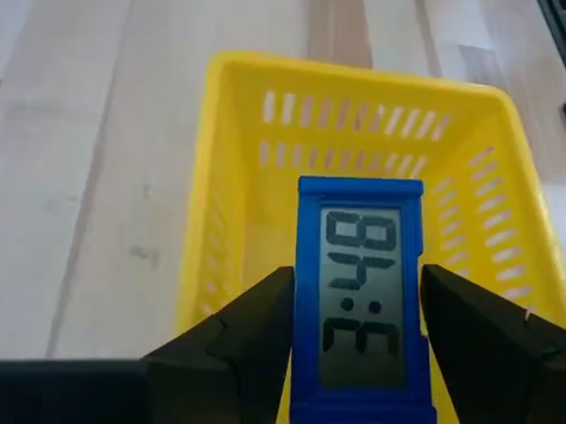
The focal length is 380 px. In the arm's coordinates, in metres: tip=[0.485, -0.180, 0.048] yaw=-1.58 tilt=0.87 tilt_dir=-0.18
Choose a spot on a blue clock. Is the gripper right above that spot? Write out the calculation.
Blue clock: at (361, 295)
Where the gripper would land: (363, 282)
Error right in the picture ≈ -0.004 m
Error up in the picture ≈ -0.008 m
Picture right, in the arm's axes = (cos(yaw), sin(yaw)) = (cos(-1.58), sin(-1.58)) = (-0.009, -1.000)
Picture up, in the arm's axes = (-sin(yaw), cos(yaw)) = (1.000, -0.009)
Move = error right × picture right + error up × picture up = -0.004 × (-0.009, -1.000) + (-0.008) × (1.000, -0.009) = (-0.008, 0.004) m
New position = tip + move = (0.485, -0.180) + (-0.008, 0.004) = (0.477, -0.176) m
Distance to move = √((-0.008)² + 0.004²) = 0.009 m
Lined up (within 0.02 m)? 0.009 < 0.02, so yes
